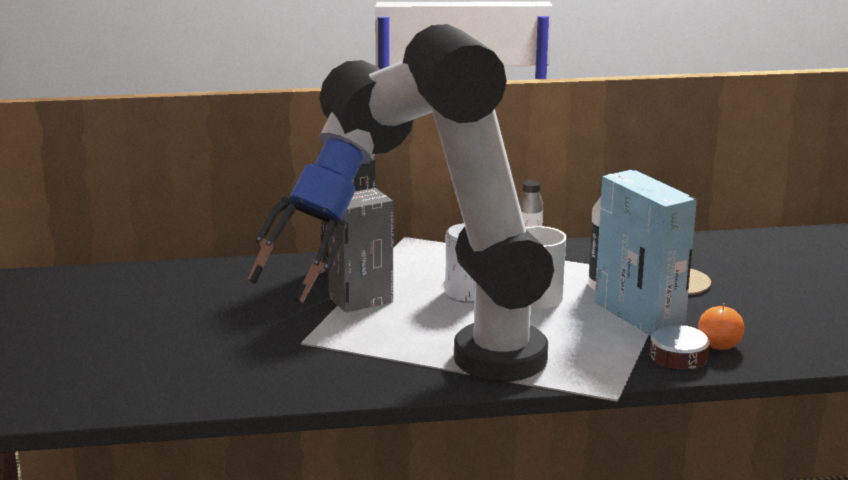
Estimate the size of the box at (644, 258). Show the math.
True size ≈ 23.3 cm
Edges: (640, 329), (650, 178)
Apparent size = √((650 − 640)² + (329 − 178)²) = 151 px
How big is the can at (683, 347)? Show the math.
True size ≈ 8.3 cm
Edges: (650, 345), (708, 350)
Apparent size = √((708 − 650)² + (350 − 345)²) = 58 px
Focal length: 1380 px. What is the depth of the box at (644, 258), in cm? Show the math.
Distance = focal length × true size / apparent size = 1380 × 23.3 / 151 = 212.9 cm
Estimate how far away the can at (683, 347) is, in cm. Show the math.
Distance = focal length × true size / apparent size = 1380 × 8.3 / 58 = 197.5 cm
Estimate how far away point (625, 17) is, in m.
5.159
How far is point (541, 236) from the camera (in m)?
2.214
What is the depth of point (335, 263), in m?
2.159
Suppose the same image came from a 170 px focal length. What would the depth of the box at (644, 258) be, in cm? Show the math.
Distance = focal length × true size / apparent size = 170 × 23.3 / 151 = 26.2 cm
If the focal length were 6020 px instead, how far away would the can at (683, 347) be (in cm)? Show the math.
Distance = focal length × true size / apparent size = 6020 × 8.3 / 58 = 861.5 cm
